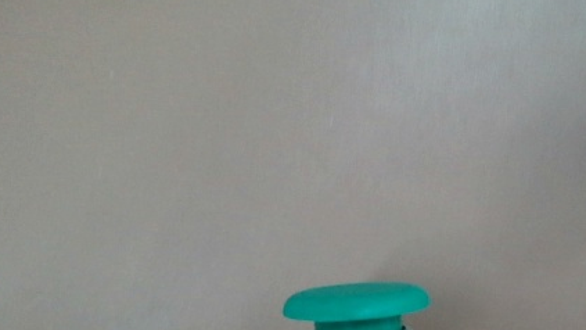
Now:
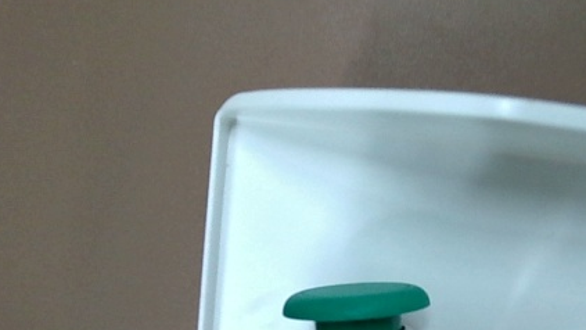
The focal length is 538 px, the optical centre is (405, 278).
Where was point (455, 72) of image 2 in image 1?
[424, 323]
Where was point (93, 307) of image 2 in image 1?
out of view
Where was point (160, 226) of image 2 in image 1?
out of view
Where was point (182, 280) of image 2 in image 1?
out of view
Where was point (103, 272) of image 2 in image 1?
out of view
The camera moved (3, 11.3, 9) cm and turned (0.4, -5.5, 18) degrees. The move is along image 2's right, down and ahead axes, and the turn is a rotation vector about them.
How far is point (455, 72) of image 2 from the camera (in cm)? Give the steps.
In image 1: (424, 323)
Lens distortion: small
Corrected for the turn = (424, 323) rotated by (-0.4, 5.5, -18) degrees = (489, 311)
Disparity in y = 311 − 72 = 239 px
Pixels from centre = 311 − 278 = 33 px
Depth = (focal length × move down − pixels from centre × move ahead) ÷ disparity = (538 × 11.3 − 33 × 9) ÷ 239 = (6079.4 − 297) ÷ 239 = 5782.4 ÷ 239 = 24.2 cm
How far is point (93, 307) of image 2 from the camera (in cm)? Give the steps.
In image 1: out of view, so can't triangulate
Estimated depth ≈ 25.9 cm
